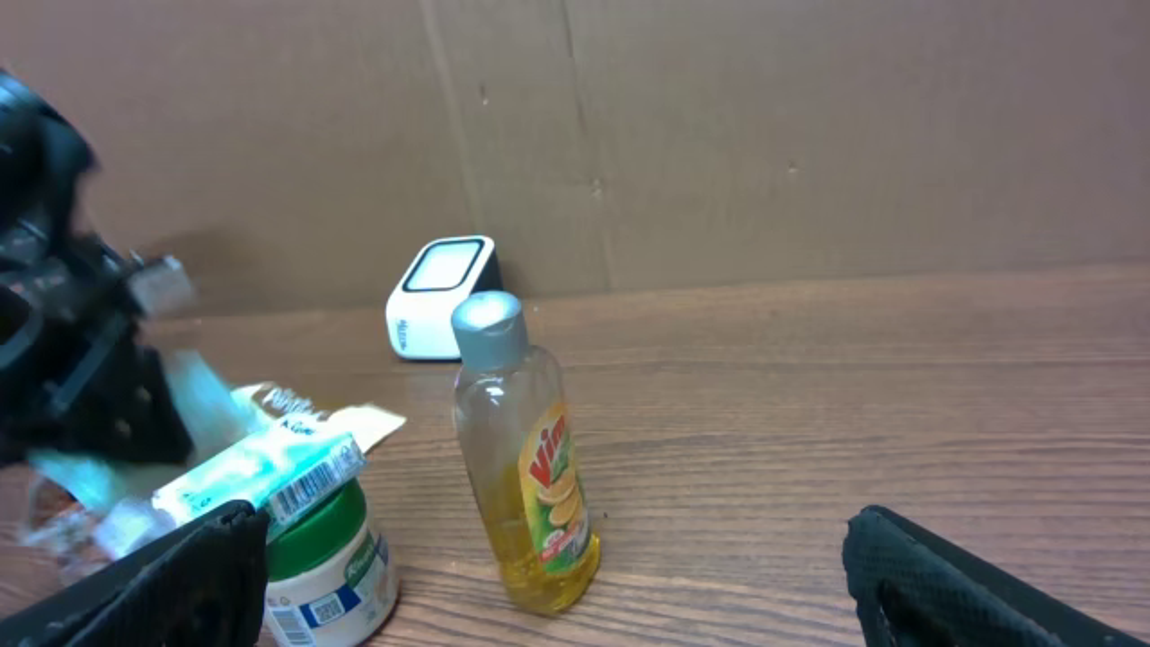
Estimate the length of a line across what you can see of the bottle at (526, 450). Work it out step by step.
Physical size ≈ 4.9 cm
Edge pixels: (466, 464), (569, 440)
Size in the image = sqrt((569 - 466)^2 + (464 - 440)^2) = 106 px
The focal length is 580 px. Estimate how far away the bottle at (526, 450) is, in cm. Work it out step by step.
Distance = focal length * physical size / size in the image = 580 * 4.9 / 106 = 26.8 cm
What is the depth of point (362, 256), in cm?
72.4
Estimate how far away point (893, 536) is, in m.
0.082
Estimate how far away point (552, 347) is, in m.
0.559
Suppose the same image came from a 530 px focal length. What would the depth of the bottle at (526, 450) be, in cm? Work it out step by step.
Distance = focal length * physical size / size in the image = 530 * 4.9 / 106 = 24.5 cm
